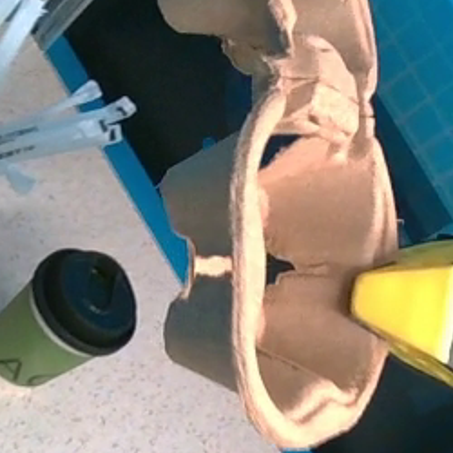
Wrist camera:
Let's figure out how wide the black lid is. 77 mm
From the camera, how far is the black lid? 524 mm
